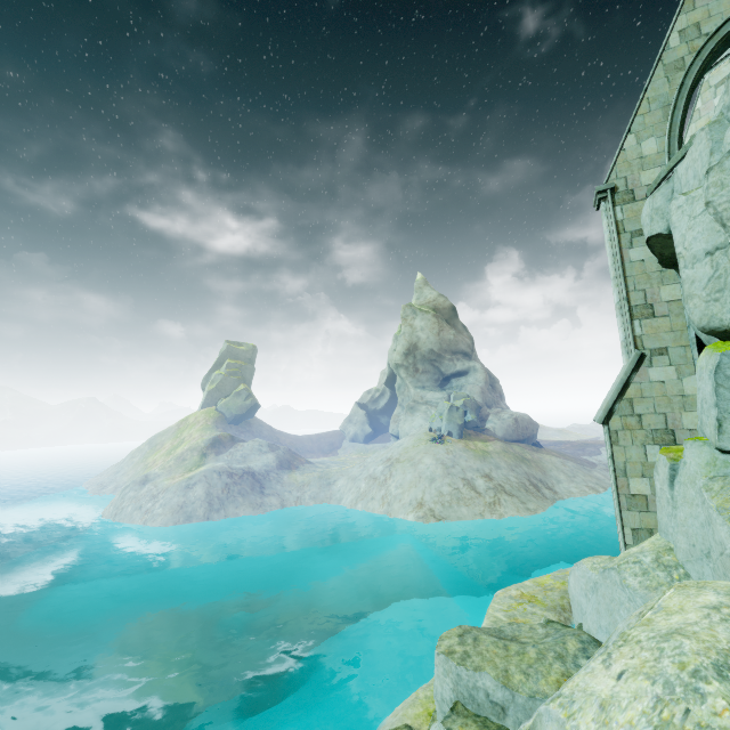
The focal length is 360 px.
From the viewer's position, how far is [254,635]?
2427 cm

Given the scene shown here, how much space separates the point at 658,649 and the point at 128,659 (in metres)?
33.7

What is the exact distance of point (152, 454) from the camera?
197 feet

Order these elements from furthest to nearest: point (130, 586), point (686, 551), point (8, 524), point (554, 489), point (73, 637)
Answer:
point (8, 524), point (554, 489), point (130, 586), point (73, 637), point (686, 551)

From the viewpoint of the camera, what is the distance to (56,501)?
57.2 meters

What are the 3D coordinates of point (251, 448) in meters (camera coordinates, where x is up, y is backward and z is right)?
(-11.27, -49.06, -15.26)

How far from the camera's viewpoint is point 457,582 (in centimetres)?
2698

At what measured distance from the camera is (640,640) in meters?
2.19

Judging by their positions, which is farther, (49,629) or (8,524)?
(8,524)

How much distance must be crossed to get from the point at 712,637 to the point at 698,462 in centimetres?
650

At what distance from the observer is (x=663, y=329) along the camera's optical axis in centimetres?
949

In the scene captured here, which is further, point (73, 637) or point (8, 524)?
point (8, 524)

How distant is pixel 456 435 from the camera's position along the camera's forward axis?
42.4 meters

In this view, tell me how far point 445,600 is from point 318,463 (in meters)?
36.6

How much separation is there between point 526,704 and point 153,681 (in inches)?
1090

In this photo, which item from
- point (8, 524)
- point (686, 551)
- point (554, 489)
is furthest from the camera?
point (8, 524)

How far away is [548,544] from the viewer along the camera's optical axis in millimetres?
30391

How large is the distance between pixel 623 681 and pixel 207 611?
3281cm

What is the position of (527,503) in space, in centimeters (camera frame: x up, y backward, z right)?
(-1300, -3425, 1525)

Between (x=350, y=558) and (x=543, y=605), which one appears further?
(x=350, y=558)

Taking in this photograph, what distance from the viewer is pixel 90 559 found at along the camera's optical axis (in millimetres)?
34062

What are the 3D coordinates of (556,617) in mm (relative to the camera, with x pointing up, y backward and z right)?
(-11086, -16016, 8383)

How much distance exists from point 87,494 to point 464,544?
5573cm
